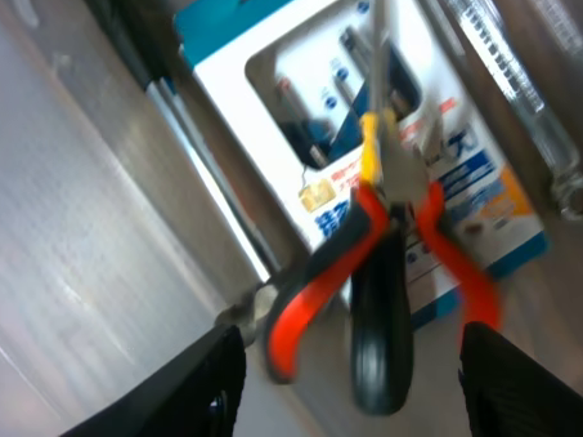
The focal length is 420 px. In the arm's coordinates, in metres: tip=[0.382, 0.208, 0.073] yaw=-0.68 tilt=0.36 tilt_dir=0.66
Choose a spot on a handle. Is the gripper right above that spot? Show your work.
Handle: pixel (344, 250)
Where the gripper would land: (328, 270)
Offset right in the picture ≈ 0.002 m
Offset up in the picture ≈ 0.018 m
Picture right, in the arm's axes = (cos(yaw), sin(yaw)) = (cos(-0.68), sin(-0.68)) = (0.778, -0.629)
Picture up, in the arm's axes = (-sin(yaw), cos(yaw)) = (0.629, 0.778)
Move = offset right · picture right + offset up · picture up = 0.002 · (0.778, -0.629) + 0.018 · (0.629, 0.778) = (0.013, 0.013) m
Target = tip + move = (0.382, 0.208) + (0.013, 0.013) = (0.395, 0.221) m
Length of the move = √(0.013² + 0.013²) = 0.018 m
Lined up (within 0.02 m)? 0.018 < 0.02, so yes
